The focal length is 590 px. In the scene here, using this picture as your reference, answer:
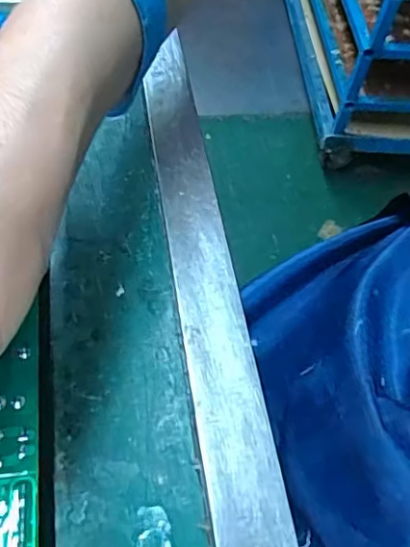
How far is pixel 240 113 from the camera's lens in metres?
1.483

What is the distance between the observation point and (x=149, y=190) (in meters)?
0.255

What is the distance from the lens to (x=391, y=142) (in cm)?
124.3

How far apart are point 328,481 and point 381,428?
0.036 metres

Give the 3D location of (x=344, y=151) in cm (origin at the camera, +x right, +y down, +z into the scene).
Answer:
(29.4, -26.0, 123.9)

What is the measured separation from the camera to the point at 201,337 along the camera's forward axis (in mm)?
217

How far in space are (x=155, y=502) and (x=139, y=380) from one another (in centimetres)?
3.8

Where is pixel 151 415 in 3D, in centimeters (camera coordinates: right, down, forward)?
(-1.8, 4.6, 20.6)

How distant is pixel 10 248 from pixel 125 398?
9.3cm

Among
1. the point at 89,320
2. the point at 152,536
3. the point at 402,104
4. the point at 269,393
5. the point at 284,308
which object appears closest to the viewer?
the point at 152,536

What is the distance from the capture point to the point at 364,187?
1334 millimetres

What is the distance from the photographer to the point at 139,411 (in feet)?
0.675

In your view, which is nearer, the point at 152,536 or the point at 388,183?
the point at 152,536

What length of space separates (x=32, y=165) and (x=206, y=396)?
10.5cm

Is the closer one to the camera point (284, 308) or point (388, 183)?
point (284, 308)

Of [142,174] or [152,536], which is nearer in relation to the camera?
[152,536]

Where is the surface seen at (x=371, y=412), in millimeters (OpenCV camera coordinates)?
(76, 62, 290)

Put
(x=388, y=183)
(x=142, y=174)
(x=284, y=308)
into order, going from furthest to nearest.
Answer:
(x=388, y=183)
(x=284, y=308)
(x=142, y=174)

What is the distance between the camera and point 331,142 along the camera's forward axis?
3.966 feet

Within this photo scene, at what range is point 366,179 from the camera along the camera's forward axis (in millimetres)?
1338

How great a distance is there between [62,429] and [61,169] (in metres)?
0.095

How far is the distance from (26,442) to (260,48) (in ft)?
4.628

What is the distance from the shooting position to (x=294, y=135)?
1389 mm
